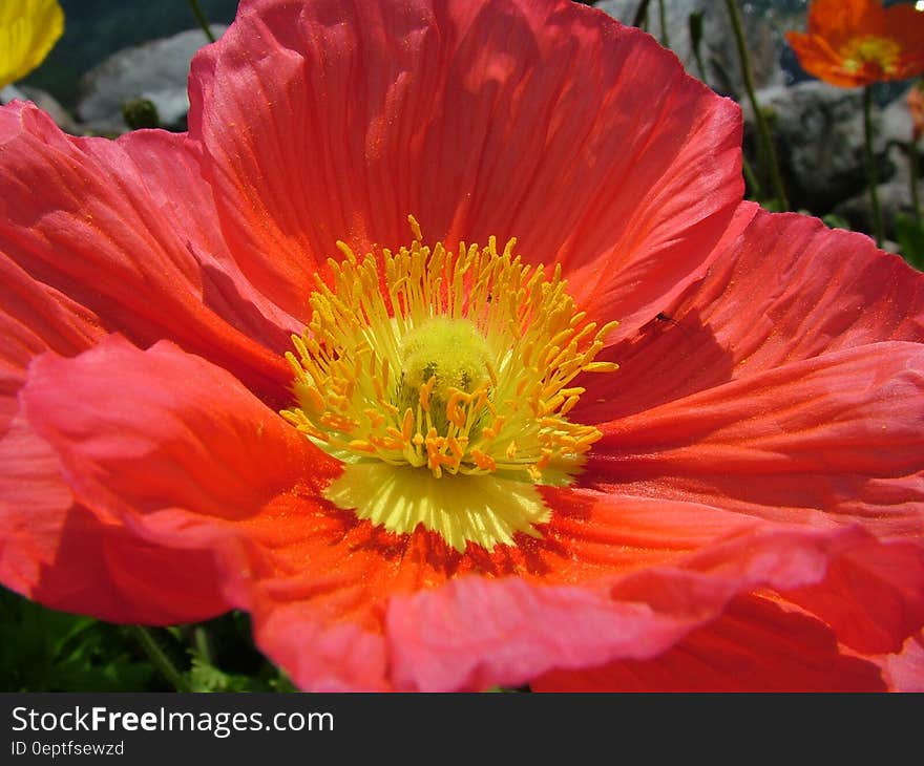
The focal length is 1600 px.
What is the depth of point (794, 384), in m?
0.167
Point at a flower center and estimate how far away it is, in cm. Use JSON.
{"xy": [445, 387], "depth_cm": 16.8}
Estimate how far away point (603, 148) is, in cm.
17.9
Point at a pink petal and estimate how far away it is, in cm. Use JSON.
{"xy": [592, 620], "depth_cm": 13.5}
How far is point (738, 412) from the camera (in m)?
0.169
